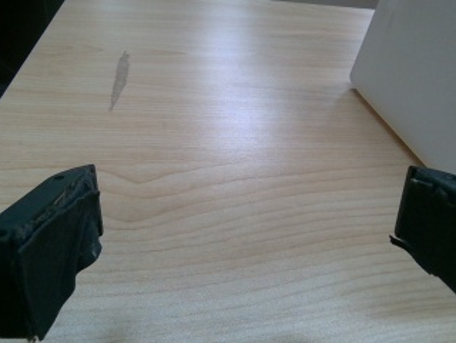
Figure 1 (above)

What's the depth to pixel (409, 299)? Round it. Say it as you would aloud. Fourteen centimetres.
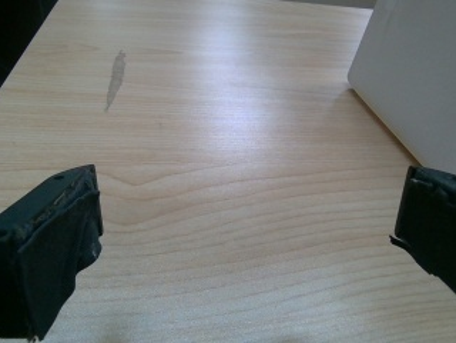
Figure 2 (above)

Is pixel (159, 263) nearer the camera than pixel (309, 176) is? Yes.
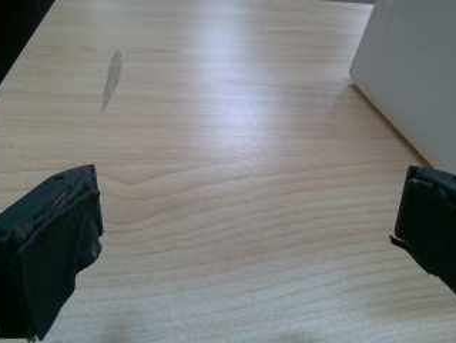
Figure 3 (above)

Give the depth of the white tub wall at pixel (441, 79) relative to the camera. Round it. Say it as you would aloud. Nineteen centimetres.
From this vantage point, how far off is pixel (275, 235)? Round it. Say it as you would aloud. Fifteen centimetres.
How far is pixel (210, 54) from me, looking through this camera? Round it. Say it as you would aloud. Twenty-eight centimetres.
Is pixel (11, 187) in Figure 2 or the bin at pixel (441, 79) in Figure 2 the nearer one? Pixel (11, 187) in Figure 2.
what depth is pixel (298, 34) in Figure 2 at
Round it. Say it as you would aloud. Thirty-six centimetres.
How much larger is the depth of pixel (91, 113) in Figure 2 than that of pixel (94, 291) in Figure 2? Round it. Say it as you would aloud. Eight centimetres.
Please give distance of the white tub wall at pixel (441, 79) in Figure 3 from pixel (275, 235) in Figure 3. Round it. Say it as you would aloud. Fourteen centimetres.
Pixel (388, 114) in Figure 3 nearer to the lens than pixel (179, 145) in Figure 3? No.
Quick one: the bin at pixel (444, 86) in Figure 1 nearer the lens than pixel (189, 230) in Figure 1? No.
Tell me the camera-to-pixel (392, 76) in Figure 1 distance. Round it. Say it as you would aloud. Twenty-three centimetres.
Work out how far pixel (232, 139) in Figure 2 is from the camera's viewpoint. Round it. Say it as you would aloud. Twenty centimetres.
